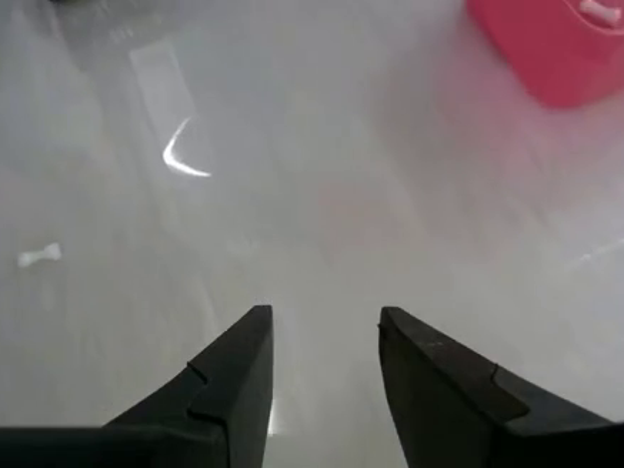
The small white bone at column 49, row 254 should sit in the middle of the final image. Adding canvas is not allowed, only trimming: which side, left or right?
Answer: right
Suppose the planner mirrors the frame horizontally. Which side, right or left, holds the pink bin at column 579, row 57?
Answer: left
